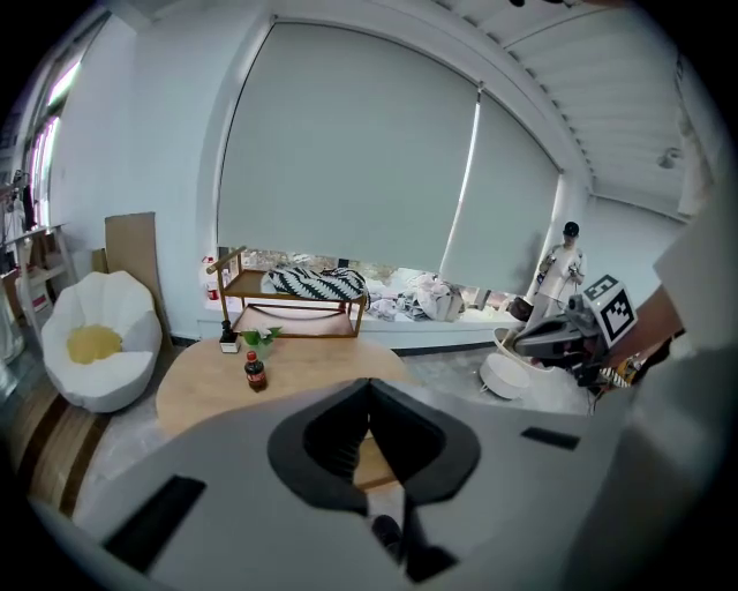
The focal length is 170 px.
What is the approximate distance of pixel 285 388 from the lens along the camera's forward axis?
543mm

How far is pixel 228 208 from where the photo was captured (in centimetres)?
87.5

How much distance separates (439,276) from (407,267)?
345 millimetres

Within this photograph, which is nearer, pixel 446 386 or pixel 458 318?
pixel 446 386

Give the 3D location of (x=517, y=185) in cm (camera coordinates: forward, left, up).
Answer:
(127.2, -151.5, 111.6)

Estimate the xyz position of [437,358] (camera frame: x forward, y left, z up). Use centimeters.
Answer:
(158.5, -68.0, -62.6)

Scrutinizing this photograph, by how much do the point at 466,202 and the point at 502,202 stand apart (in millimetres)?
490

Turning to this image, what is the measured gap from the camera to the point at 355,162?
96.0 centimetres

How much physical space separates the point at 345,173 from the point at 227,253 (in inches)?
40.35

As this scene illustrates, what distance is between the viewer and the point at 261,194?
90.4 cm

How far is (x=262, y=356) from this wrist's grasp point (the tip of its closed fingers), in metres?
0.699

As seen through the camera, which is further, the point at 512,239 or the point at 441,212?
the point at 512,239

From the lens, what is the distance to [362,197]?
42.12 inches

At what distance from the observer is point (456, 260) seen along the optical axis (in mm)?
1449

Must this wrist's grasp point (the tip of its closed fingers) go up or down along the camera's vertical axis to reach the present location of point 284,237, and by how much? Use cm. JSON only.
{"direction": "up", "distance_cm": 43.3}

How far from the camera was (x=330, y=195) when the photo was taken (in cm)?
101.6

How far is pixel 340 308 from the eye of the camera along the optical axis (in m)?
1.178

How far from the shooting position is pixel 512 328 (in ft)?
5.997

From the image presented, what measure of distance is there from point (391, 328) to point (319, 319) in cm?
57.3

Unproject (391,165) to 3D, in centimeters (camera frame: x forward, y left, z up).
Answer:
(101.4, -15.7, 87.3)

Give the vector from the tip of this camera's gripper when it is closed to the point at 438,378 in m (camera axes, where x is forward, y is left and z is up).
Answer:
(1.230, -0.592, -0.657)

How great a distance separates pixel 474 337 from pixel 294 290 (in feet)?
6.081

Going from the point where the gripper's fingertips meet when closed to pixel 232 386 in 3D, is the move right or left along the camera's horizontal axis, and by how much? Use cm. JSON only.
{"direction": "left", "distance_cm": 48.5}

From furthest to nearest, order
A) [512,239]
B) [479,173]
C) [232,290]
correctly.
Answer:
[512,239]
[479,173]
[232,290]

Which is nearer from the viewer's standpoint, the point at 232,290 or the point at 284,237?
the point at 232,290

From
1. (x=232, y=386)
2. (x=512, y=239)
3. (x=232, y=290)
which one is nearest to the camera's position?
(x=232, y=386)

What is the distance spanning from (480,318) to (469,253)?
0.738 meters
